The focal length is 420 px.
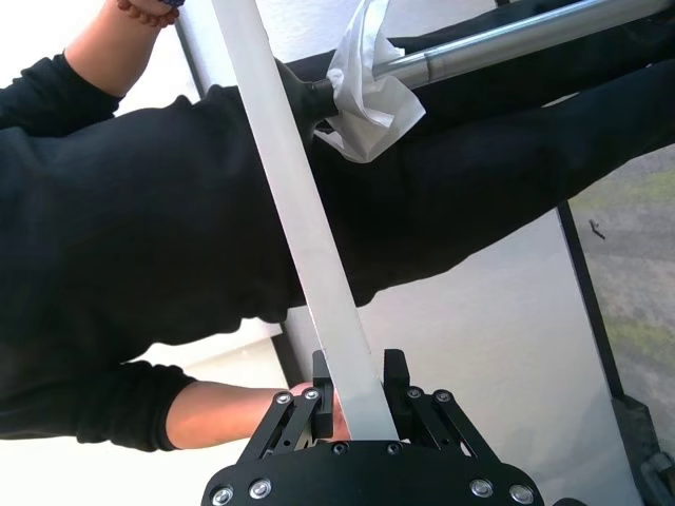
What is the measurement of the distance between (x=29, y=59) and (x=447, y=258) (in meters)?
1.333

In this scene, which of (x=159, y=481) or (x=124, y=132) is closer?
(x=124, y=132)

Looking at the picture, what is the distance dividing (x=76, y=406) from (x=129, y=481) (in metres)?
0.990

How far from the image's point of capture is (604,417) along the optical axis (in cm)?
140.8

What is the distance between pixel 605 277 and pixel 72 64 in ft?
4.684

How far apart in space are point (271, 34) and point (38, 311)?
1.081 meters

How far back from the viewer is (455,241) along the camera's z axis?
613 millimetres

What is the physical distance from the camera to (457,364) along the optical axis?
1.352 metres

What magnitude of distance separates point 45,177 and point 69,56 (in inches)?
8.95

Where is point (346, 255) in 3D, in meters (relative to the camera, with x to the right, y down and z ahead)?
(0.020, -0.002, 0.599)

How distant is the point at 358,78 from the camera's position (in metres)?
0.305

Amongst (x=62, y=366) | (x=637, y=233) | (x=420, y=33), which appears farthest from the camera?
(x=420, y=33)

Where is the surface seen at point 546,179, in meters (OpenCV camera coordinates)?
(0.306, -0.111, 0.588)

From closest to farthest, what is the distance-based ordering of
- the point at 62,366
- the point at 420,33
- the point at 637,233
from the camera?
the point at 62,366 → the point at 637,233 → the point at 420,33

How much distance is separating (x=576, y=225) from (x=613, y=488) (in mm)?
934

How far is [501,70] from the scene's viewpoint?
61.2 centimetres

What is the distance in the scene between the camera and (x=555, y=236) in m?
1.345

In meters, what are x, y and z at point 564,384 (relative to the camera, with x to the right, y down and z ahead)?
(0.784, 0.429, 1.387)

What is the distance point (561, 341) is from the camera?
4.516ft

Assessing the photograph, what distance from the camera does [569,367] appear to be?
1385 millimetres

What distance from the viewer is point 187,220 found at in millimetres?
512

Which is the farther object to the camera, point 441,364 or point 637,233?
point 441,364

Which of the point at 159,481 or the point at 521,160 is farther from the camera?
the point at 159,481
